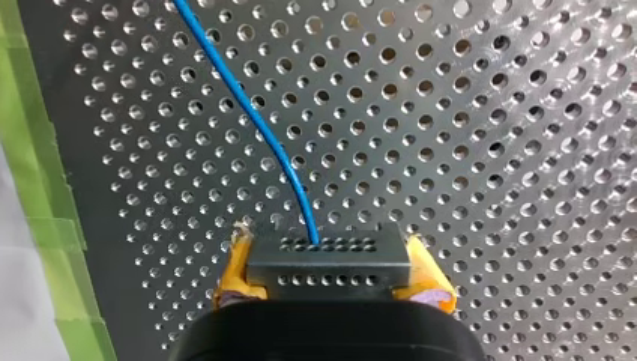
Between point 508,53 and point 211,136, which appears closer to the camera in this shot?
point 508,53

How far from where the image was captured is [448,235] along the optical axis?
0.295 metres

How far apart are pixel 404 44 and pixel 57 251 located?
0.959 feet

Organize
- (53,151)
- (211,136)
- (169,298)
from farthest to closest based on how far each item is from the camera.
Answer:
(169,298)
(53,151)
(211,136)

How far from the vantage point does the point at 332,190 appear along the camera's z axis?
0.299 m

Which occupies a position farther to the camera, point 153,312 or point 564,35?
point 153,312

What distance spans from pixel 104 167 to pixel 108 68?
2.66 inches

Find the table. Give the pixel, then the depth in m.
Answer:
[487, 113], 0.261 m

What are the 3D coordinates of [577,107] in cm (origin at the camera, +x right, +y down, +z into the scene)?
(14.4, -4.8, 25.5)

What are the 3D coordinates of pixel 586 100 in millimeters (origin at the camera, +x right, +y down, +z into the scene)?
(147, -51, 251)

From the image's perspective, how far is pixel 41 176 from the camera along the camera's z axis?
319 millimetres

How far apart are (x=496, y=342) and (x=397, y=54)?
8.38 inches

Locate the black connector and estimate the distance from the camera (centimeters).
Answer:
(331,260), 11.6 centimeters

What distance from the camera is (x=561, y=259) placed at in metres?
0.292

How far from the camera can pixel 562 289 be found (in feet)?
0.984

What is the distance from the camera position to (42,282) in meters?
0.360

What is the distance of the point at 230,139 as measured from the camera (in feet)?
0.958

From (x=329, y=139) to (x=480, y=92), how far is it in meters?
0.091

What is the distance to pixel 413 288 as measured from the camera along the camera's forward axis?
0.116 m
